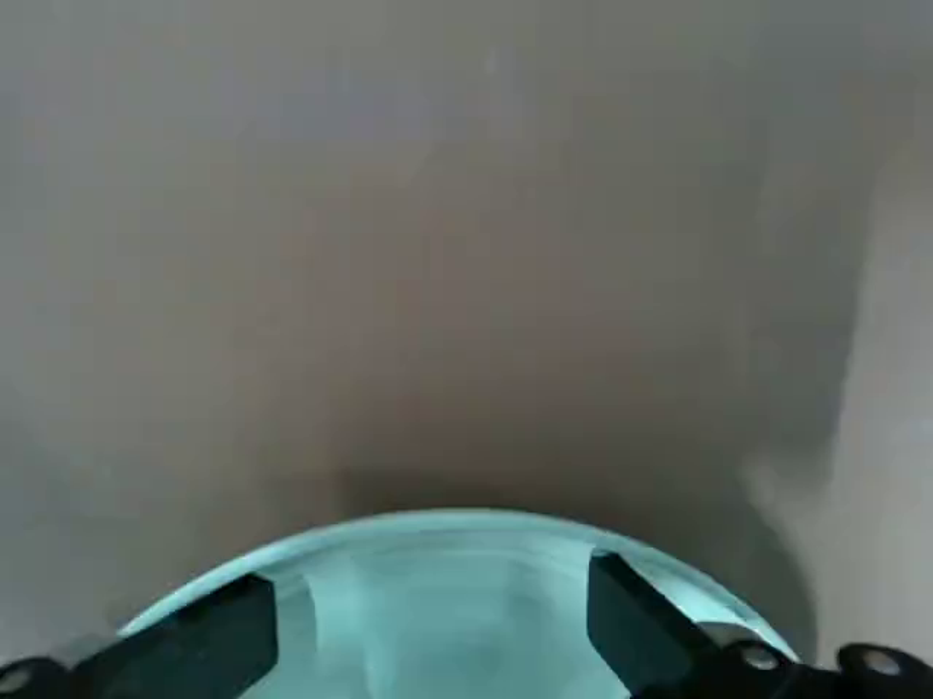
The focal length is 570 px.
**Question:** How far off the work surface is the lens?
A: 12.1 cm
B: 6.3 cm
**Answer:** A: 12.1 cm

